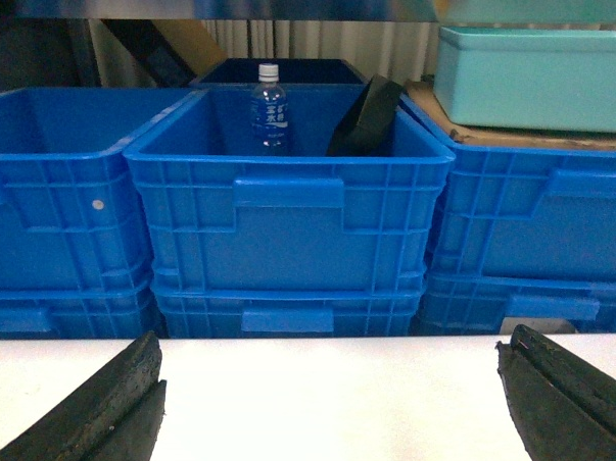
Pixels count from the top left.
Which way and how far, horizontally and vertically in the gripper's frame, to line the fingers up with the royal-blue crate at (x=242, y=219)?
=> 62 mm to the left, 107 mm down
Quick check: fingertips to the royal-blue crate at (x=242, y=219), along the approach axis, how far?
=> 292 mm
